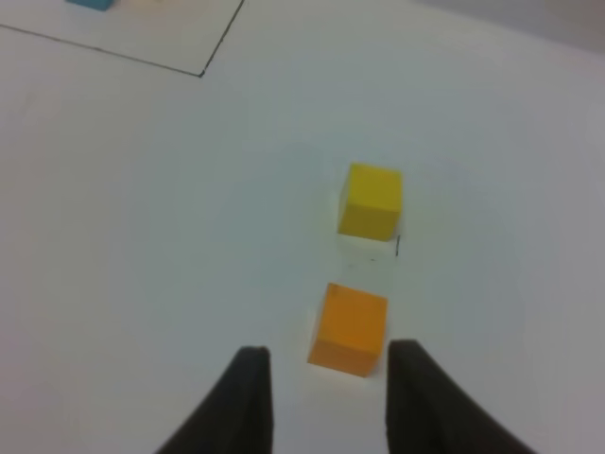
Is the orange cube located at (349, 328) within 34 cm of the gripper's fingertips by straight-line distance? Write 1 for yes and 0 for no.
1

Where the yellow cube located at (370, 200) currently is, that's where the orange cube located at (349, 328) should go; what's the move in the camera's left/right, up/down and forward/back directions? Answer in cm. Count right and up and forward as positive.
2.0, 8.2, 6.3

